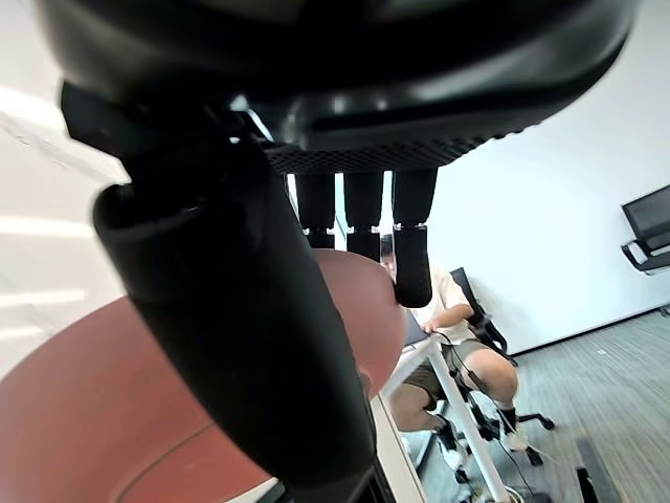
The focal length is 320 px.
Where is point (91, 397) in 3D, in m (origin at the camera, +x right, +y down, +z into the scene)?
(-0.048, 0.027, 0.061)

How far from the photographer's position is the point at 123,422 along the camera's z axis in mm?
61

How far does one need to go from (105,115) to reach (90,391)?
51 mm

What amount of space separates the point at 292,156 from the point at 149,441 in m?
0.07

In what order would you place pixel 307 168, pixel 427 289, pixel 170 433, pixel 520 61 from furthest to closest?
pixel 427 289 > pixel 307 168 > pixel 170 433 > pixel 520 61

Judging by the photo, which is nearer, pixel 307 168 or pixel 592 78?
pixel 592 78

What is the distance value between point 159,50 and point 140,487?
78 millimetres

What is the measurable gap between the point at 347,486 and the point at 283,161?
0.257ft

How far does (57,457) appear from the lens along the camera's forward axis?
5.7cm

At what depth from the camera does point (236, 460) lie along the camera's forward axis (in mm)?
74

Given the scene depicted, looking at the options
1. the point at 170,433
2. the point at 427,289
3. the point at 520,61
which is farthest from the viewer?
the point at 427,289

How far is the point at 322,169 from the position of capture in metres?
0.09

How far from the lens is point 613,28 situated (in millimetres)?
38

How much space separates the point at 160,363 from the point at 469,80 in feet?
0.24

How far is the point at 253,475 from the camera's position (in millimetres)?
81

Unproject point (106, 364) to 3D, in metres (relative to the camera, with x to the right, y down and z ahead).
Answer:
(-0.047, 0.021, 0.063)

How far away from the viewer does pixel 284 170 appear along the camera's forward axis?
0.08 metres

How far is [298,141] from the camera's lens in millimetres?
57

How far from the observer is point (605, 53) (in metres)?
0.04

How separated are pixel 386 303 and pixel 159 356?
0.218ft

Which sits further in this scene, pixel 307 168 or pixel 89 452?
pixel 307 168

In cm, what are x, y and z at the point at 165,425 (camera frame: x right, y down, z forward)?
(-3.4, 3.3, 6.2)

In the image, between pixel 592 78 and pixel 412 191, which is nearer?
pixel 592 78
